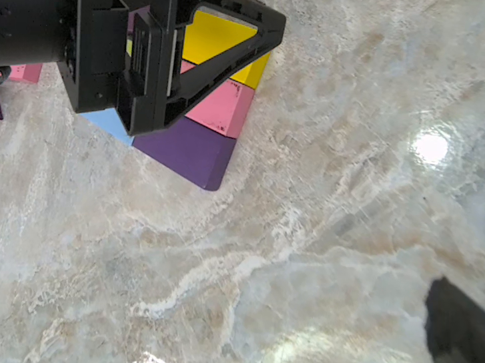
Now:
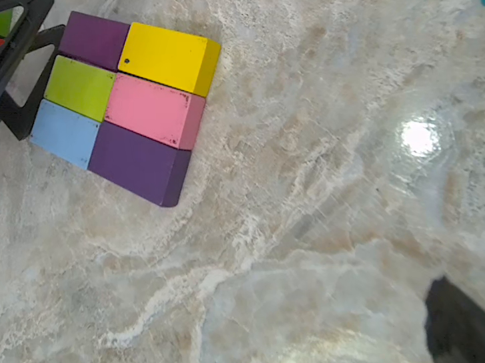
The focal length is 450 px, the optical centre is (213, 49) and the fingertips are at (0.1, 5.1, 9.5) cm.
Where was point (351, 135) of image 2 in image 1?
[401, 142]
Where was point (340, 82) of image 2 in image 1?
[394, 89]
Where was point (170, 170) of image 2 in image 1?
[215, 156]
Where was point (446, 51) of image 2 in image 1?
out of view
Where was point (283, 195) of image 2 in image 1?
[327, 192]
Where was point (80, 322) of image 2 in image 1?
[113, 288]
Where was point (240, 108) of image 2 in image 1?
[289, 103]
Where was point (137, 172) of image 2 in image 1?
[181, 154]
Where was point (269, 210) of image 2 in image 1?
[311, 205]
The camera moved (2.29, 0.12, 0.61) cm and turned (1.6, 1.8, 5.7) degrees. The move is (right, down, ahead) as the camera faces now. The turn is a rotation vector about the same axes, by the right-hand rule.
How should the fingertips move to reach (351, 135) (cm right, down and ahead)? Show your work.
Match in image 1: (401, 142)
Lens distortion: small
Corrected for the turn = (401, 142) rotated by (-1.6, -1.8, -5.7) degrees = (394, 136)
Parallax in x = 394 - 351 = 43 px
Pixels from centre = 394 - 213 = 181 px
Depth = (focal length * move right - pixels from centre * move ahead) / parallax = (450 * 2.29 - 181 * 0.61) / 43 = (1030.5 - 110.41) / 43 = 920.09 / 43 = 21.4 cm
Right of the camera ≈ 6.6 cm
Down from the camera ≈ 3.8 cm
Offset = (right, down, depth) - fingertips = (6.6, 3.8, 21.4) - (0.1, 5.1, 9.5) = (6.5, -1.3, 11.9) cm
Between the fingers? no
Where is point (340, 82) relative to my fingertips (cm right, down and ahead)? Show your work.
Match in image 1: (394, 89)
Lens distortion: small
Corrected for the turn = (394, 89) rotated by (-1.6, -1.8, -5.7) degrees = (382, 84)
Parallax in x = 382 - 340 = 42 px
Pixels from centre = 382 - 213 = 169 px
Depth = (focal length * move right - pixels from centre * move ahead) / parallax = (450 * 2.29 - 169 * 0.61) / 42 = (1030.5 - 103.09) / 42 = 927.41 / 42 = 22.1 cm
Right of the camera = (x - centre x) * depth / focal length = (340 - 213) * 22.1 / 450 = 6.2 cm
Down from the camera = (y - centre y) * depth / focal length = (82 - 49) * 22.1 / 450 = 1.6 cm
Offset = (right, down, depth) - fingertips = (6.2, 1.6, 22.1) - (0.1, 5.1, 9.5) = (6.1, -3.5, 12.6) cm
Between the fingers? no
